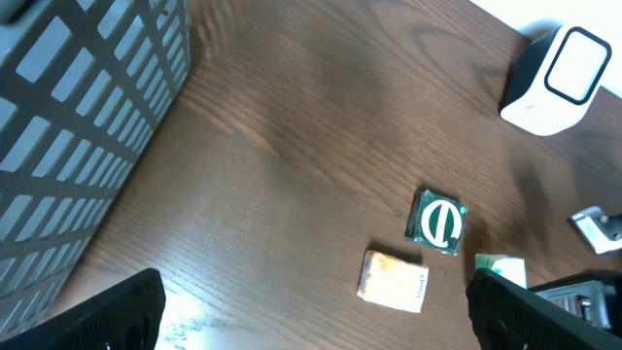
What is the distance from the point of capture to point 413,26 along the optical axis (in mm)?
441

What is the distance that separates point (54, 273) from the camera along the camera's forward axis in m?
0.258

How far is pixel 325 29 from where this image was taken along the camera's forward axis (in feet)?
1.339

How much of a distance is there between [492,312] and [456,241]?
0.331 meters

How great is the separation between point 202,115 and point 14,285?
0.220 m

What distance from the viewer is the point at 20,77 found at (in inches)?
4.92

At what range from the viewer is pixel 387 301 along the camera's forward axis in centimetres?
35.0

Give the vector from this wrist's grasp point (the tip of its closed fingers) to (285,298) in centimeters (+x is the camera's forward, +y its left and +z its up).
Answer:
(25.5, 3.1, -10.3)

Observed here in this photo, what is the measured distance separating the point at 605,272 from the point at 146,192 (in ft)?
1.557

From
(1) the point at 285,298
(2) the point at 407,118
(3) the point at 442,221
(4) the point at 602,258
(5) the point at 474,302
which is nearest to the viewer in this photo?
(5) the point at 474,302

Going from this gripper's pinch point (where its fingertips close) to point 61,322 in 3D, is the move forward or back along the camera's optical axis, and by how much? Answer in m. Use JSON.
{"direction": "back", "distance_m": 0.030}

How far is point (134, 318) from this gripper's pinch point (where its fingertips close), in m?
0.049

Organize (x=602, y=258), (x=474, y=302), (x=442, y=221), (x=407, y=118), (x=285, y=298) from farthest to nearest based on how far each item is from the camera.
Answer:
(x=602, y=258) → (x=407, y=118) → (x=442, y=221) → (x=285, y=298) → (x=474, y=302)

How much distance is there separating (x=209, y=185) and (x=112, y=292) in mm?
279

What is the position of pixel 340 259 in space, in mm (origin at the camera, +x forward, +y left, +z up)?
(371, -31, -98)

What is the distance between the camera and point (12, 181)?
5.93 inches

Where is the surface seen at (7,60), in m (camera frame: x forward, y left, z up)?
(0.116, 0.113, 0.043)

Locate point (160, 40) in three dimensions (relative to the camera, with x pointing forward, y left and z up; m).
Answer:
(0.233, 0.114, 0.101)

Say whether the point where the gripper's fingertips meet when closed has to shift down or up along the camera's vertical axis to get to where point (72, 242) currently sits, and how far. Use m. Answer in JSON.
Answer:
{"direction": "down", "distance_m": 0.022}

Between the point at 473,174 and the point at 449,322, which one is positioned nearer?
the point at 449,322

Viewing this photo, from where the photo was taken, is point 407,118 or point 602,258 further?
point 602,258

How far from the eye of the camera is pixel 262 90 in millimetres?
378

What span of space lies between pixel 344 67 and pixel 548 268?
0.396 meters

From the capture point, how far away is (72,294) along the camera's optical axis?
305 mm

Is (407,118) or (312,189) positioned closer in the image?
(312,189)

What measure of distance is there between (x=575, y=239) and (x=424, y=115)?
0.959 feet

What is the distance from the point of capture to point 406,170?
1.336 feet
